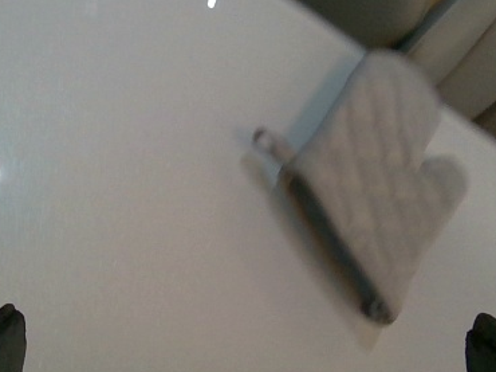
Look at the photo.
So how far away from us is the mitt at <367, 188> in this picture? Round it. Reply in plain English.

In camera coordinates, the mitt at <367, 188> has a depth of 42 cm.

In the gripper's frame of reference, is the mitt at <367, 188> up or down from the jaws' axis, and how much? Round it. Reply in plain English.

In gripper coordinates, the vertical correction needed to align with the mitt at <367, 188> is 13 cm down.

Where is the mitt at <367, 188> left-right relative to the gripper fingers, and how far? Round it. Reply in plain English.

The left/right displacement of the mitt at <367, 188> relative to the tool tip is 13 cm right.

